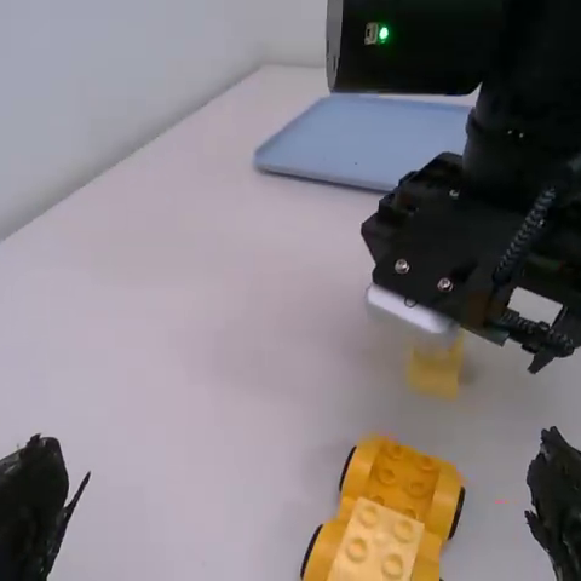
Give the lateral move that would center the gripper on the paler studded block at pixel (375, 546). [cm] Right 3.6 cm.
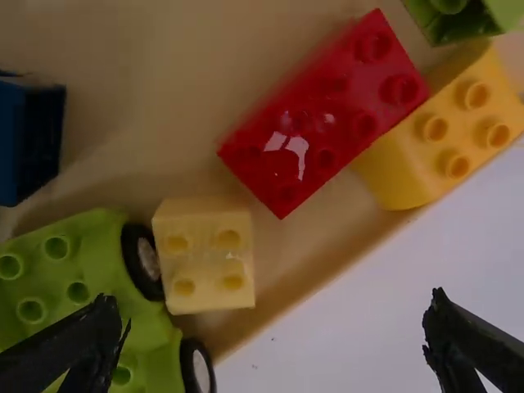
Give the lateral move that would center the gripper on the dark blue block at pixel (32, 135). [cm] Left 6.8 cm.
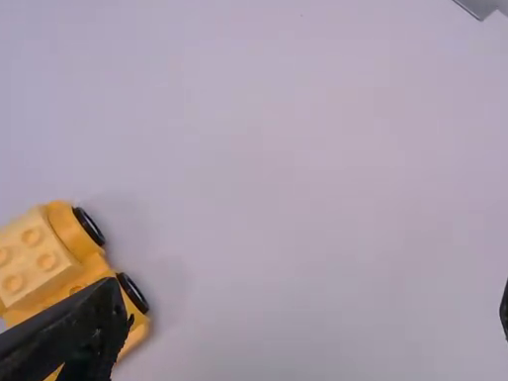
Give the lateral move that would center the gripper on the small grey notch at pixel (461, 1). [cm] Right 14.5 cm.
